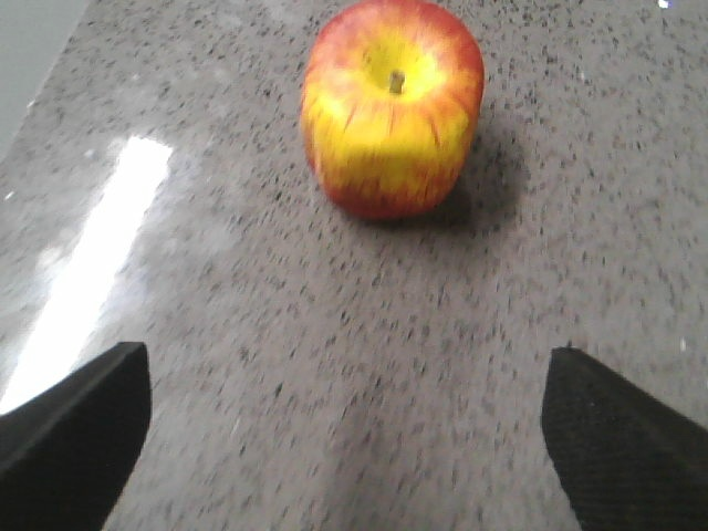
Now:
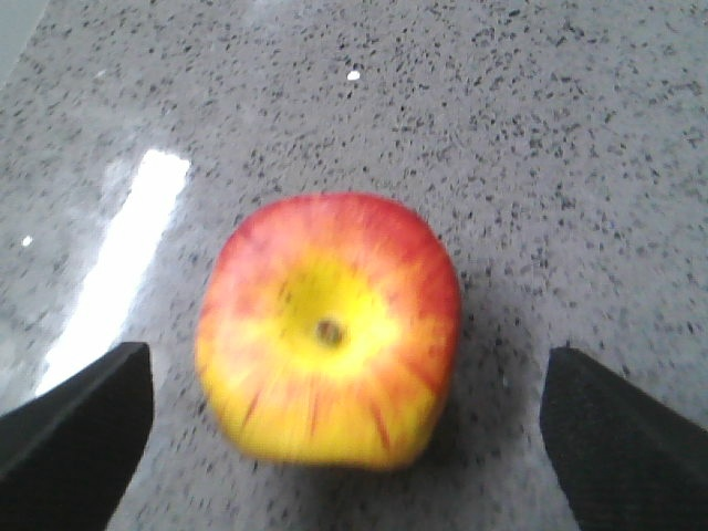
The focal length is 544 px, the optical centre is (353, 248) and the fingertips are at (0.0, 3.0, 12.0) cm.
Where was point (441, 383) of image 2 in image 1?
[472, 110]
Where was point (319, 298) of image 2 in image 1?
[388, 62]
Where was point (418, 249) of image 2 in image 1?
[456, 29]
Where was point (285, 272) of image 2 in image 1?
[366, 41]
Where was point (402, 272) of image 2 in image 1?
[446, 42]
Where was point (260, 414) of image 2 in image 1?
[355, 121]
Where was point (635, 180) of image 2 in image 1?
[601, 44]
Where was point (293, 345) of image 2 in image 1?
[374, 87]
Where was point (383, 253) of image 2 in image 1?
[433, 30]
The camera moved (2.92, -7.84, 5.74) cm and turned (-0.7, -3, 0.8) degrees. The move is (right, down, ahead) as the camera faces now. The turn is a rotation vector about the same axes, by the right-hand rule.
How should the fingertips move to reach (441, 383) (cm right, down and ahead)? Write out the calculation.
Same point in image 1: (472, 110)
Lens distortion: small
With the camera's turn undone = (472, 110) rotated by (0.7, 3, -0.8) degrees = (501, 99)
Shift in y = 99 - 383 = -284 px
Pixels from centre = 99 - 248 = -149 px
Depth = (focal length * move down - pixels from centre * move ahead) / shift = (544 * (-7.84) - (-149) * 5.74) / (-284) = (-4264.96 - (-855.26)) / (-284) = -3409.7 / (-284) = 12.0 cm
Right of the camera = (x - centre x) * depth / focal length = (441 - 353) * 12.0 / 544 = 1.9 cm
Down from the camera = (y - centre y) * depth / focal length = (383 - 248) * 12.0 / 544 = 3.0 cm
Offset = (right, down, depth) - fingertips = (1.9, 3.0, 12.0) - (0.0, 3.0, 12.0) = (1.9, 0.0, 0.0) cm
Between the fingers? yes
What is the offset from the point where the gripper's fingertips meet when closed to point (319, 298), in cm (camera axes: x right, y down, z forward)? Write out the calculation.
Same point in image 1: (388, 62)
Lens distortion: small
With the camera's turn undone = (388, 62) rotated by (0.7, 3, -0.8) degrees = (414, 53)
Shift in y = 53 - 298 = -245 px
Pixels from centre = 53 - 248 = -195 px
Depth = (focal length * move down - pixels from centre * move ahead) / shift = (544 * (-7.84) - (-195) * 5.74) / (-245) = (-4264.96 - (-1119.3)) / (-245) = -3145.66 / (-245) = 12.8 cm
Right of the camera = (x - centre x) * depth / focal length = (319 - 353) * 12.8 / 544 = -0.8 cm
Down from the camera = (y - centre y) * depth / focal length = (298 - 248) * 12.8 / 544 = 1.2 cm
Offset = (right, down, depth) - fingertips = (-0.8, 1.2, 12.8) - (0.0, 3.0, 12.0) = (-0.8, -1.8, 0.8) cm
Between the fingers? maybe
